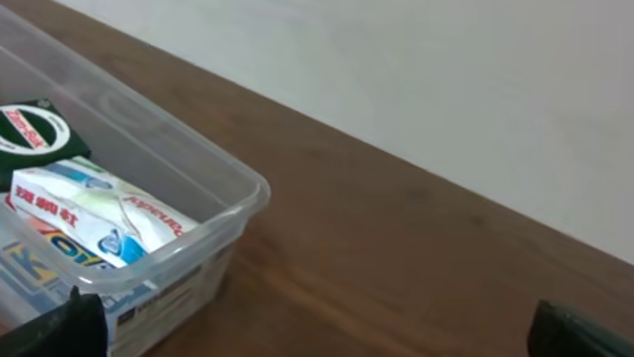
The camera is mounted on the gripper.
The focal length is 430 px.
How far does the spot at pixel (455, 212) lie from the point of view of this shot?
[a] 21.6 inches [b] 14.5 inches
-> a
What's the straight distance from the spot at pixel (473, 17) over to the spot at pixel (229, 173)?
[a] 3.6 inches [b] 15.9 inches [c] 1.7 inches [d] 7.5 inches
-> b
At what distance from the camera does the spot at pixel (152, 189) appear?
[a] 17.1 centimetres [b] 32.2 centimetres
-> b
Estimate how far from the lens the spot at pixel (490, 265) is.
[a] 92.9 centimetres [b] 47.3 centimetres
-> b
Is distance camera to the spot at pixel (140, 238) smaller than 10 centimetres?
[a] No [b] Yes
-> a
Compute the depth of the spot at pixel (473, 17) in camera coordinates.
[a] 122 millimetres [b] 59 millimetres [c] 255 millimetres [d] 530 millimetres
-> d
